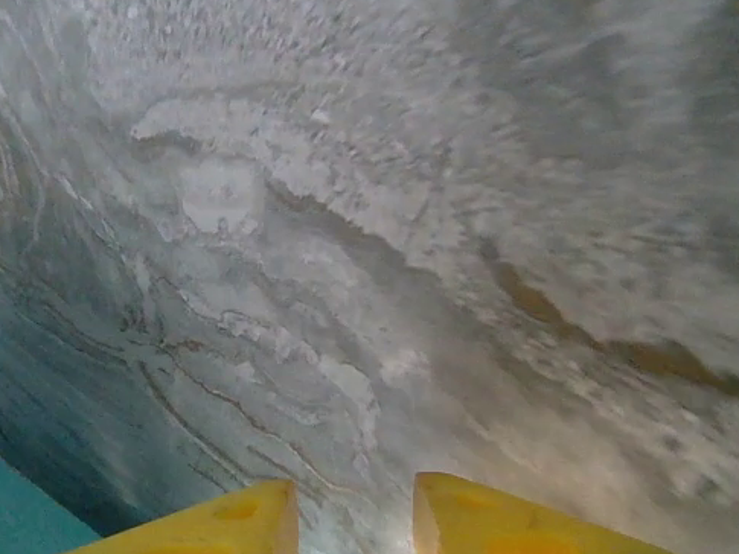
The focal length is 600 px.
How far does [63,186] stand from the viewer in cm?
14.7

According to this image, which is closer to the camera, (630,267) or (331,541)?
(630,267)

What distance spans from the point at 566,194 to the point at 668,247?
1.3 centimetres

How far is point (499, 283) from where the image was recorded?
0.09 metres

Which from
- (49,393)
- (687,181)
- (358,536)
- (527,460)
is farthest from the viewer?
(49,393)

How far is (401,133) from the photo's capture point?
0.09m

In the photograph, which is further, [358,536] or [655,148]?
[358,536]

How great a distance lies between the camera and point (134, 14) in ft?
0.37

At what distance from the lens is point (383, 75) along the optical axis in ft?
0.28

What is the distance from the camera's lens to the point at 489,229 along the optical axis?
83 mm

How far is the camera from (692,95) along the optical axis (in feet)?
0.21

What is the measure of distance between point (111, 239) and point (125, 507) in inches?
3.77

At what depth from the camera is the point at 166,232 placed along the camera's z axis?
0.417 feet

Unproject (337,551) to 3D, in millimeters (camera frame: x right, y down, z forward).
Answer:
(-7, 59, 127)

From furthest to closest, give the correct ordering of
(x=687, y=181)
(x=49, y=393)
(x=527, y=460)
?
(x=49, y=393)
(x=527, y=460)
(x=687, y=181)

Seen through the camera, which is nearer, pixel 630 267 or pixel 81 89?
pixel 630 267

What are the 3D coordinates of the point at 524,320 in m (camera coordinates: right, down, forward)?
(0.022, 0.006, 0.085)

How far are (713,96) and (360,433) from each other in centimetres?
7.8

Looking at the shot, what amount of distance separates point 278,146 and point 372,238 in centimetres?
2.3

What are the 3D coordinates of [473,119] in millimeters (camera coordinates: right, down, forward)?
(14, -21, 80)

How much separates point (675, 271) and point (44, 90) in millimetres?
138

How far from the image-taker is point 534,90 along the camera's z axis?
7.4 cm

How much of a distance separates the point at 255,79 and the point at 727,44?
68mm
